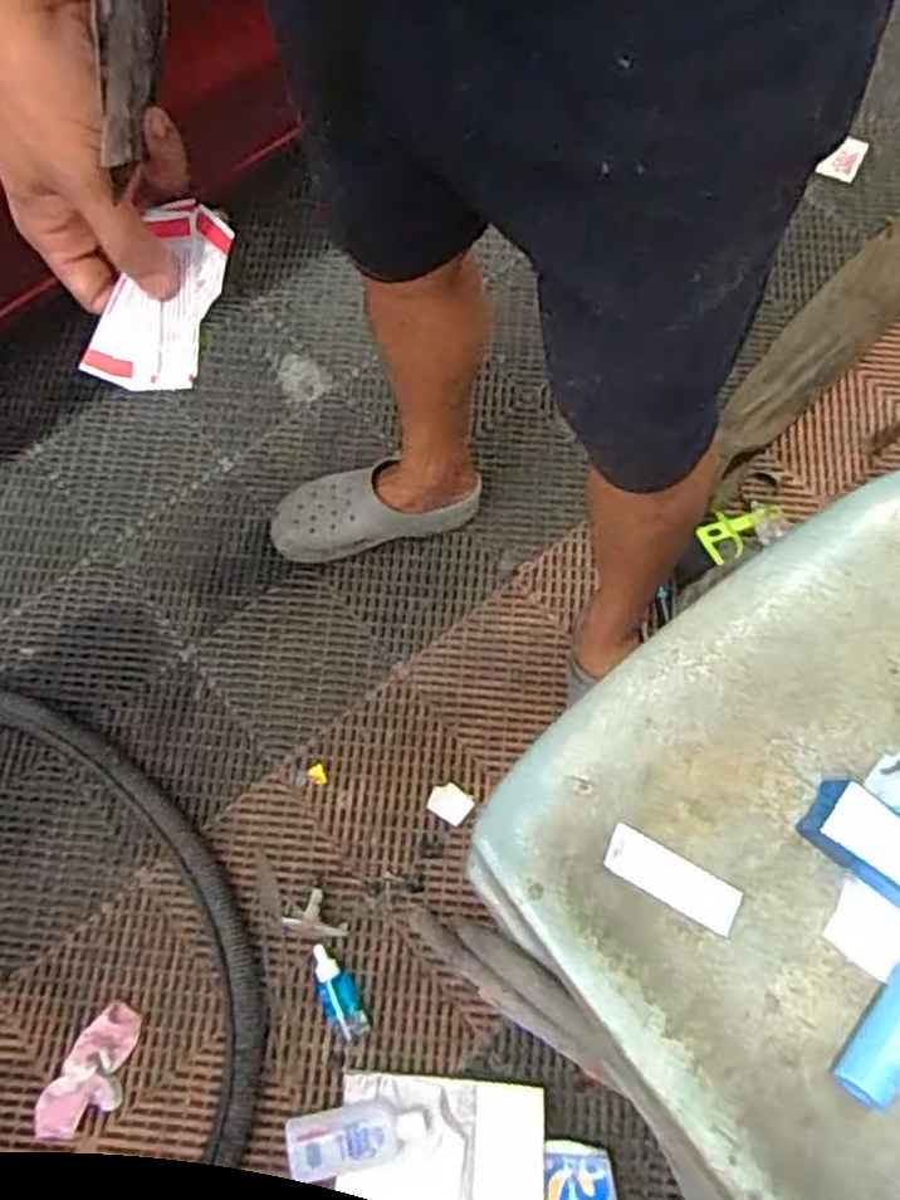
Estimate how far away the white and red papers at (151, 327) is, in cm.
42.4
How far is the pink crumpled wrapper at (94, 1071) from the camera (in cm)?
96.7
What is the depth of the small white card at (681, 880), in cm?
55.6
